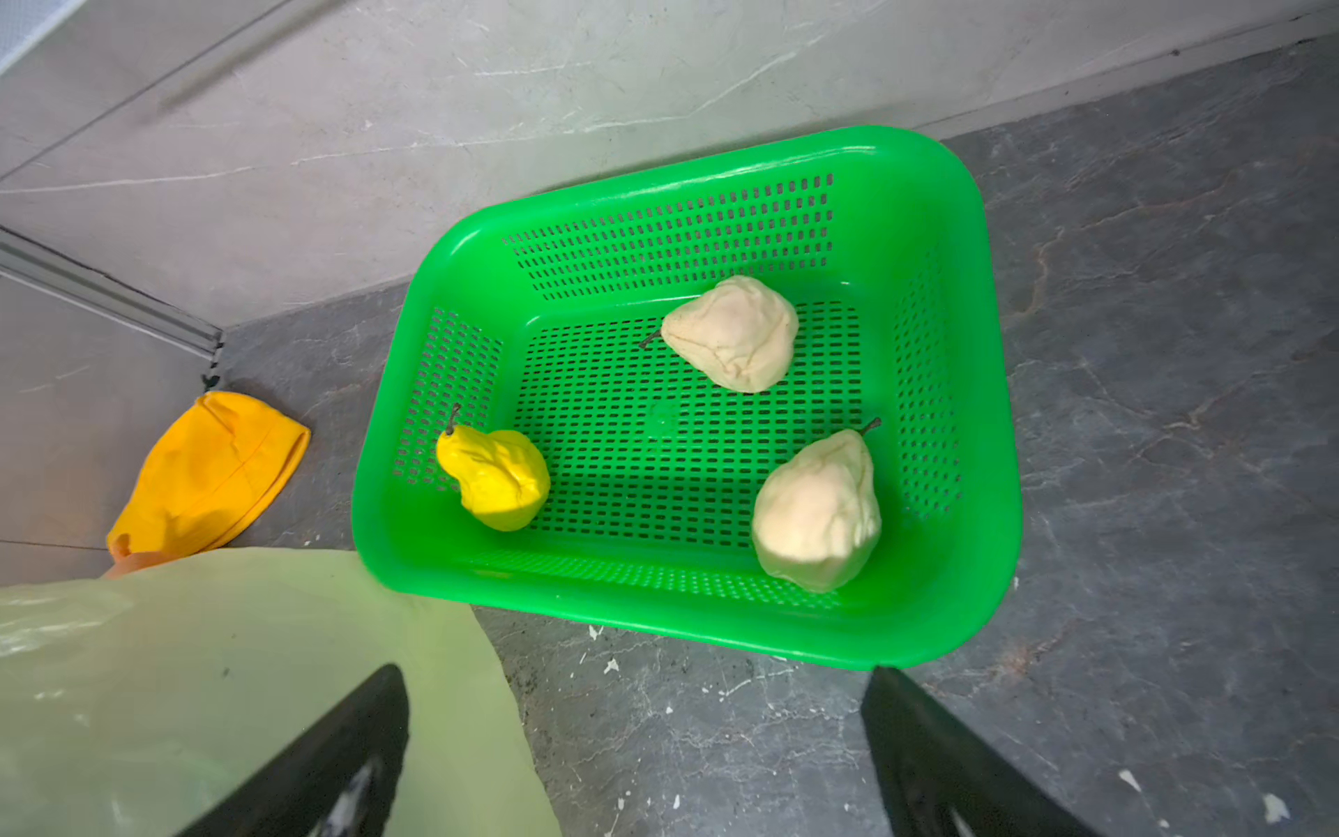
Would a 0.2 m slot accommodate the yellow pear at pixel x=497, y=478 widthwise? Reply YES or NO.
YES
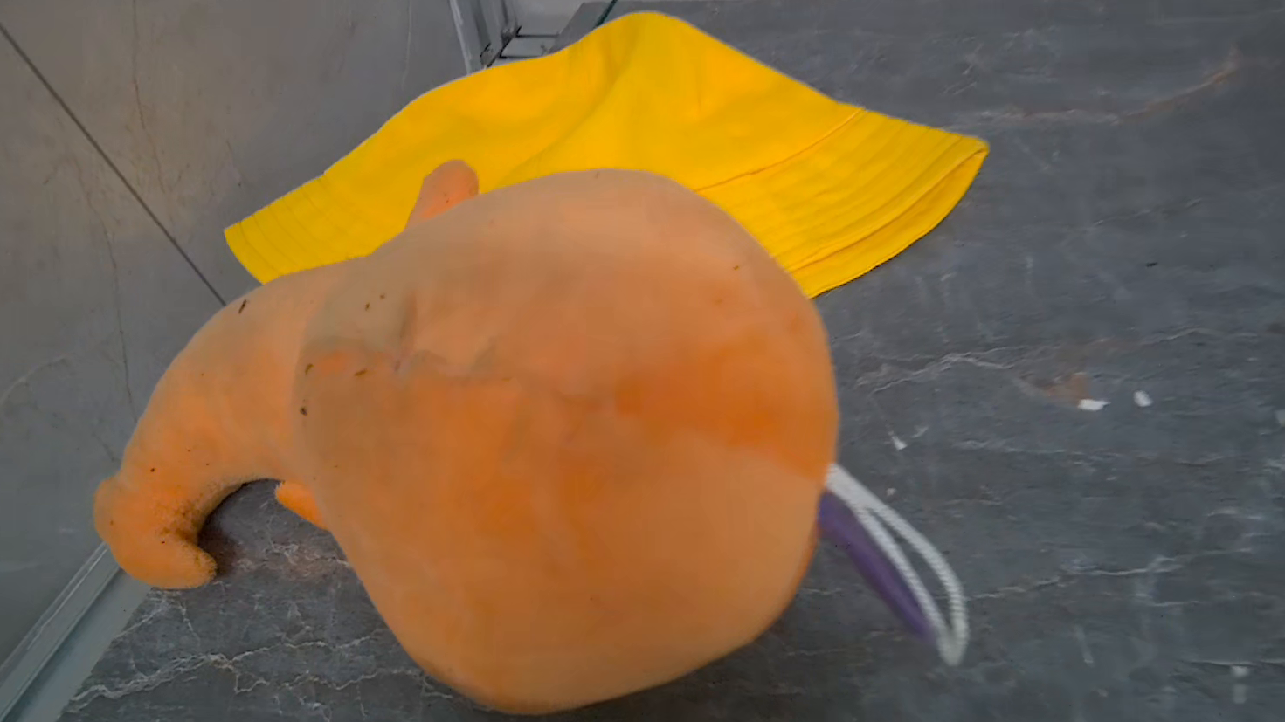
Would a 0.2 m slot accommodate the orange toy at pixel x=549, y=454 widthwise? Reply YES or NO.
YES
